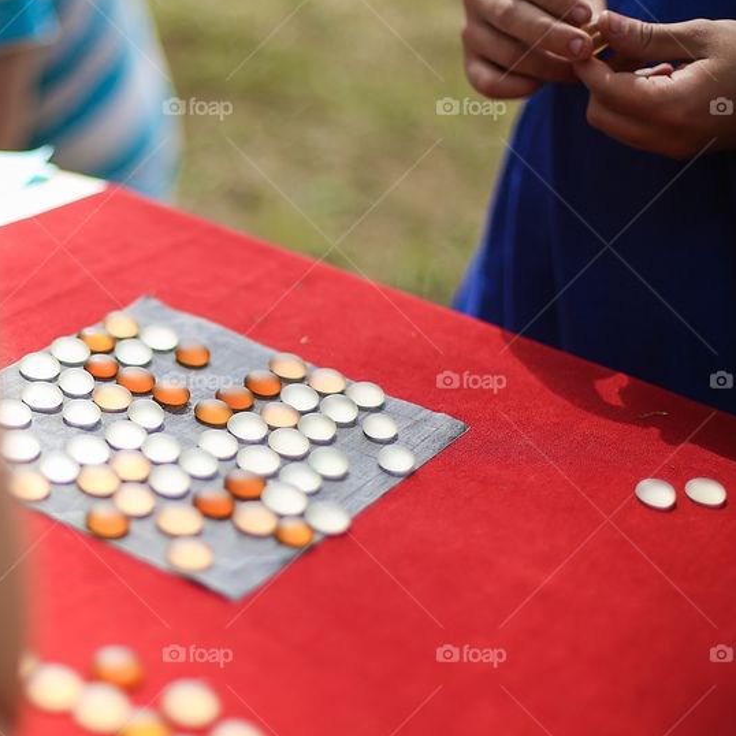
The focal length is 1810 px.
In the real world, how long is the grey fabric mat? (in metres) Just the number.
0.34
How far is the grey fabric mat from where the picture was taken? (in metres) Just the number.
1.42
